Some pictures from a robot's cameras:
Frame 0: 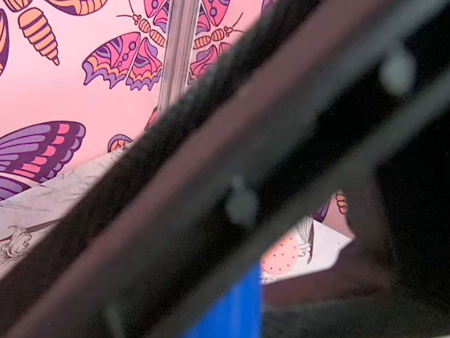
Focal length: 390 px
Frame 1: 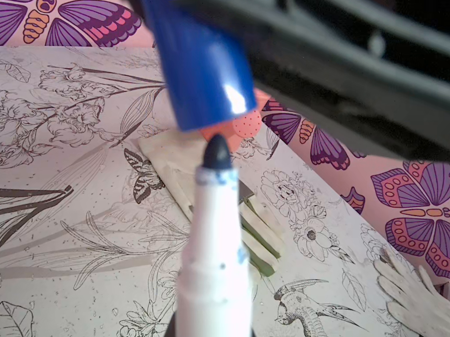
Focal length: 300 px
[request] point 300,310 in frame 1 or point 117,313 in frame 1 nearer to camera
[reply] Point 117,313 in frame 1
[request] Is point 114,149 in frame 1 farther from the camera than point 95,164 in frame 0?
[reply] No
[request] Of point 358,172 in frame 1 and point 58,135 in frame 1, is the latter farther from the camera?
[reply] No
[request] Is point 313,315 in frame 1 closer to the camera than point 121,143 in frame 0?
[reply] Yes
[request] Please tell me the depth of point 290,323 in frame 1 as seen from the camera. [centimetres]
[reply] 37.3 cm
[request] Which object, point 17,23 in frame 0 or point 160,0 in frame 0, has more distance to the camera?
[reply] Point 160,0 in frame 0
